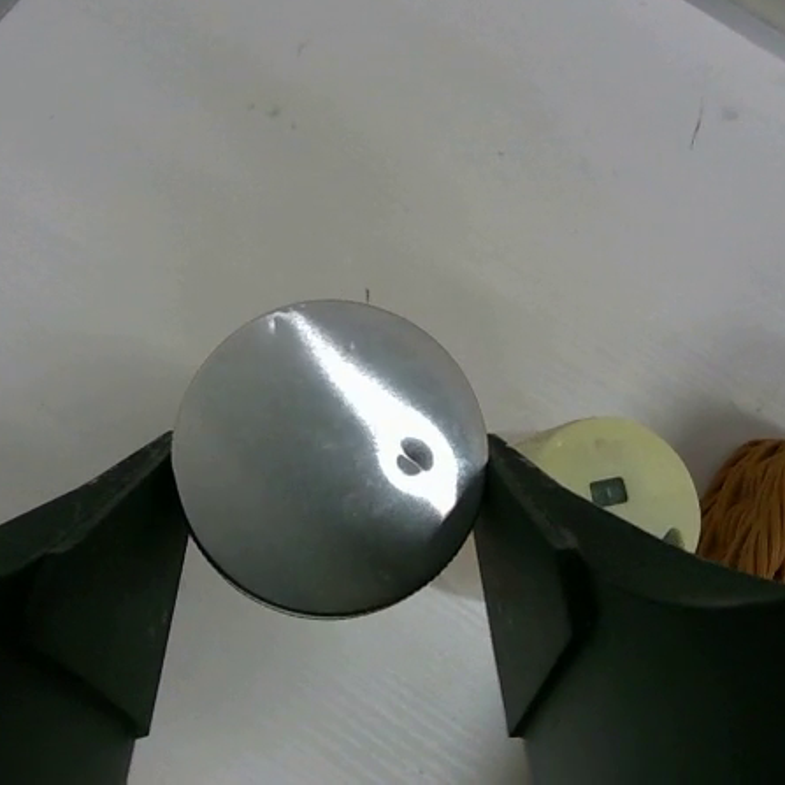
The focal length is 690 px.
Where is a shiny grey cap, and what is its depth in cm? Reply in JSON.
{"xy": [329, 457], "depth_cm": 12.1}
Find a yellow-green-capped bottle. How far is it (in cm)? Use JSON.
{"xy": [612, 487], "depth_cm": 17.0}
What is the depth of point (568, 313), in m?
0.295
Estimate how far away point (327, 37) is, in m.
0.314
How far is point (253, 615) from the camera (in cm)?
25.5
